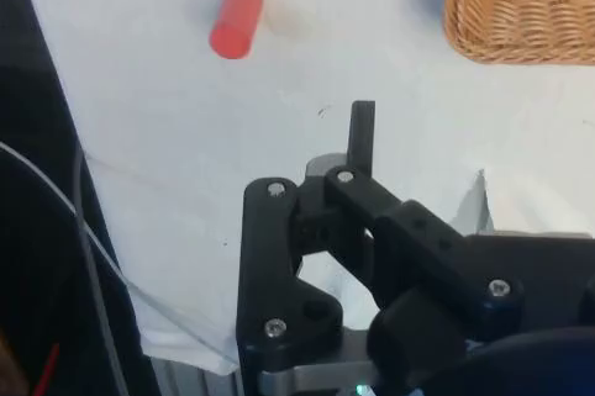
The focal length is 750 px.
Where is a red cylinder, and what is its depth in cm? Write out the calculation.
Pixel: (237, 19)
Edge pixels: (216, 14), (257, 27)
Size in the image = sqrt((257 - 216)**2 + (27 - 14)**2) = 43 px
Physical size ~ 3.0 cm
Distance from the camera = focal length * physical size / size in the image = 750 * 3.0 / 43 = 52.3 cm
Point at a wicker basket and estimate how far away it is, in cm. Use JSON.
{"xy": [591, 9], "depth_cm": 54.6}
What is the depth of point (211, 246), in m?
0.796
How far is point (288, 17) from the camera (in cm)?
59.2
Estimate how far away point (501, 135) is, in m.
0.669
